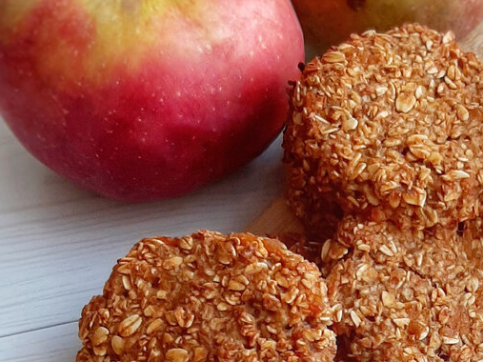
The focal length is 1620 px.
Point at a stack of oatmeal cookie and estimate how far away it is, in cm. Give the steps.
Location: (414, 206)
Opposite edges: (380, 34), (445, 360)
Apparent size = sqrt((445 - 380)^2 + (360 - 34)^2) = 332 px
Real size ≈ 8.6 cm
Distance = focal length * real size / apparent size = 1620 * 8.6 / 332 = 42.0 cm
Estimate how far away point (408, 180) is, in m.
0.408
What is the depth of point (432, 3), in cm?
47.1
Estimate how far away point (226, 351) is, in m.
0.390
